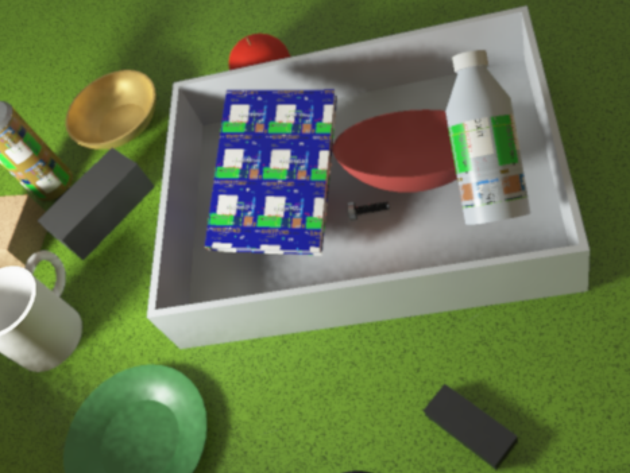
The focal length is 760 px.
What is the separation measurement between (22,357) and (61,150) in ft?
1.022

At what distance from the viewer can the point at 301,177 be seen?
757 mm

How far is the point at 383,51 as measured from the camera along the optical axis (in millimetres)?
830

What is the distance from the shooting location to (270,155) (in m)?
0.770

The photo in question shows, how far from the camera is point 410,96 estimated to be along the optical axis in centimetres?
86.2

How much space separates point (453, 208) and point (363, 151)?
4.55 inches

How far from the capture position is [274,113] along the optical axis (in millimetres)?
782

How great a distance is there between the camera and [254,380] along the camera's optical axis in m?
0.734

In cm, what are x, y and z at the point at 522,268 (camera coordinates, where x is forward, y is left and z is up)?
(65.1, -17.9, -2.8)

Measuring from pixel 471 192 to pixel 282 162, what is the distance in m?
0.203

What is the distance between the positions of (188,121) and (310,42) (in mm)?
197

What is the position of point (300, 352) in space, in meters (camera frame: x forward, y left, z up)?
(0.736, 0.014, -0.112)

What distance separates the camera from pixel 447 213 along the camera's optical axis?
0.768 meters

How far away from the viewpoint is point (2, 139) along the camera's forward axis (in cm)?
83.7

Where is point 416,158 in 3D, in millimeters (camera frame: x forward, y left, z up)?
(804, -108, 83)

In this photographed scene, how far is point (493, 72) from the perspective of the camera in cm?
84.7
